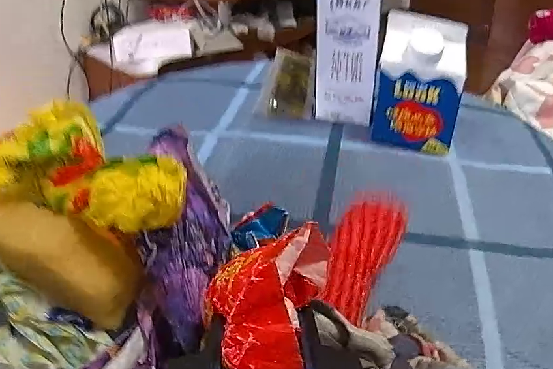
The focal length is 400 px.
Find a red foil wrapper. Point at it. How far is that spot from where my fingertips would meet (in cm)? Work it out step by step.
Where the fingertips would meet: at (259, 334), depth ≈ 12.9 cm
Red foil wrapper: at (259, 290), depth ≈ 11.0 cm
Forward = object depth - fingertip depth = 11.0 - 12.9 = -1.9 cm
Right of the fingertips ≈ 0.0 cm
Down from the fingertips ≈ -1.8 cm
Total distance = √(forward² + right² + down²) = √((-1.9)² + 0.0² + (-1.8)²) = 2.6 cm
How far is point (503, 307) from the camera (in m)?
0.20
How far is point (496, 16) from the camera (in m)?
2.49
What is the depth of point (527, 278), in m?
0.21
